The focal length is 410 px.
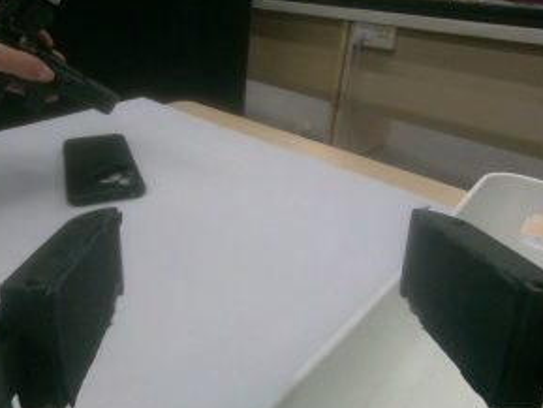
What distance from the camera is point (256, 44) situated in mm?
2030

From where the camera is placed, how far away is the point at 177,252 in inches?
13.08

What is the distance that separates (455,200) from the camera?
19.10 inches

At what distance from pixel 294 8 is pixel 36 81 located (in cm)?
167.1

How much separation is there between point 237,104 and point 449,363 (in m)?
1.49

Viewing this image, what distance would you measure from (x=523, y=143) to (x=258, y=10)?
4.104 feet

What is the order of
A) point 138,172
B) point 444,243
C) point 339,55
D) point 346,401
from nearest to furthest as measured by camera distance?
point 444,243 < point 346,401 < point 138,172 < point 339,55

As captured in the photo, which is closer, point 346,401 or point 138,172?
point 346,401

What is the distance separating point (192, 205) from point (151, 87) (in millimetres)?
1362

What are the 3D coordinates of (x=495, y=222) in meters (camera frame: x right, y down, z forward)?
(0.148, 0.013, 0.291)

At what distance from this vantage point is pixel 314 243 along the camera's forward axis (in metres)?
0.36

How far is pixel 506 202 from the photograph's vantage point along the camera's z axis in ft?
0.94

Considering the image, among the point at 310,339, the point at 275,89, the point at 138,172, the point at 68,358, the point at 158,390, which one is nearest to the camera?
the point at 68,358

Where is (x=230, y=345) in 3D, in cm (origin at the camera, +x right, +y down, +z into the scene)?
(-2.7, 8.9, 25.6)

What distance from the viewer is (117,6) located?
1367 mm

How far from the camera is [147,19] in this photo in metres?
1.48

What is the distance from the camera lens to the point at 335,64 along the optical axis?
1821mm

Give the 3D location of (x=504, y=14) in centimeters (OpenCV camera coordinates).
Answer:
(50.3, -41.4, 94.9)

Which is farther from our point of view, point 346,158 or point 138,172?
point 346,158

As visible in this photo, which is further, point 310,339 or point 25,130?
point 25,130

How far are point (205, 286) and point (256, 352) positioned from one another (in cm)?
6.8

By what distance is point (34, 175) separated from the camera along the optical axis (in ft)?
1.38
